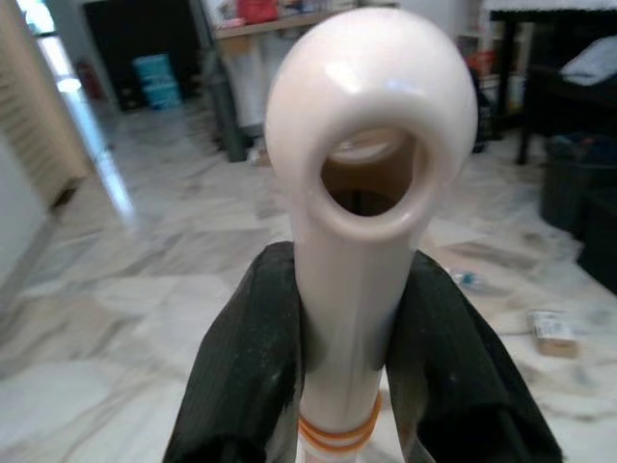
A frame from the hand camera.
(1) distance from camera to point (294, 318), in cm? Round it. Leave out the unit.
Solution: 7
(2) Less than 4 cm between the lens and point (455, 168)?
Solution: no
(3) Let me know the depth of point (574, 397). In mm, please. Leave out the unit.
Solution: 864
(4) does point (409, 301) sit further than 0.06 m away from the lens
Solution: yes
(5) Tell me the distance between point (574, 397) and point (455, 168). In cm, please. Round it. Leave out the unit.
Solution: 104
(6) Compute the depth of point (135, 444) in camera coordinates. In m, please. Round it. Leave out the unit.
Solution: 0.88
